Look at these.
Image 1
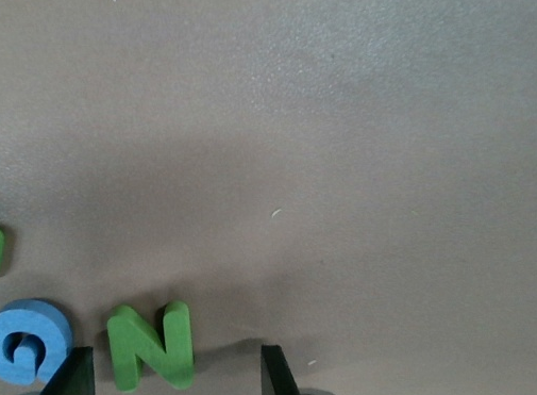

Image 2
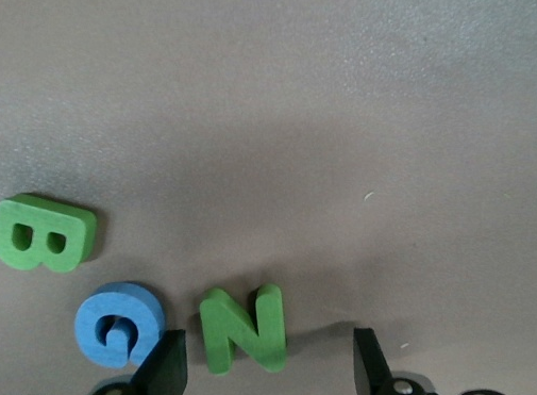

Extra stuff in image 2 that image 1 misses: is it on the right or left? left
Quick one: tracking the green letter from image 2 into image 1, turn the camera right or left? left
